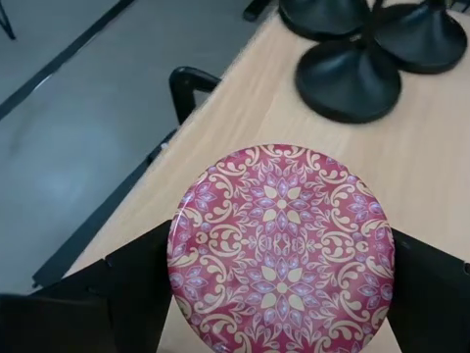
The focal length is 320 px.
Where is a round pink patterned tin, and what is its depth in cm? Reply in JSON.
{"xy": [281, 246], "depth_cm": 8.3}
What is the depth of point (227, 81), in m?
0.20
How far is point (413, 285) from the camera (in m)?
0.08
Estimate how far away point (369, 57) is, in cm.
18.9
